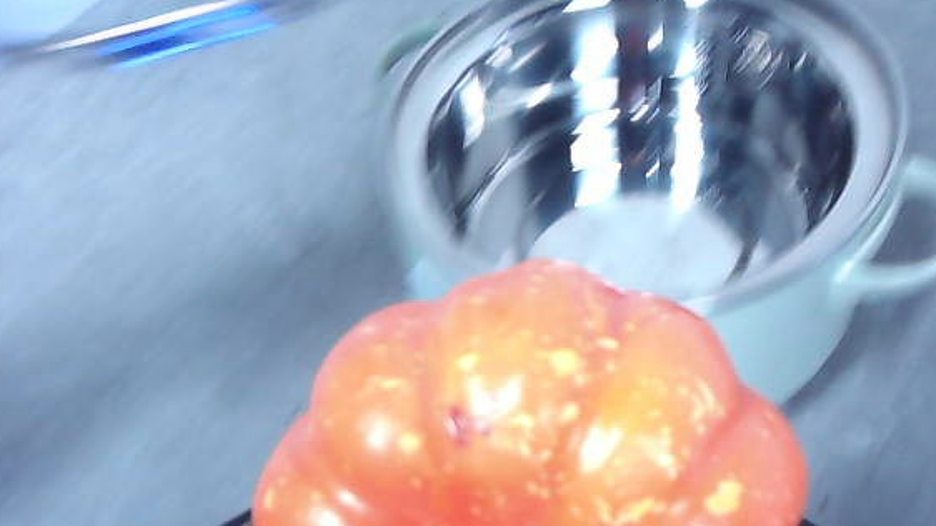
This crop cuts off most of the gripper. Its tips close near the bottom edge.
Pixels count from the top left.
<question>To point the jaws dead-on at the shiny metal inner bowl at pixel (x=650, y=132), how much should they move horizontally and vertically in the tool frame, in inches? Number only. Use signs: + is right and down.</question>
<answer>(3.2, -1.7)</answer>
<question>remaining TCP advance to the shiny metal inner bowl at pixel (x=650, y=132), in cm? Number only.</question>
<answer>36.9</answer>
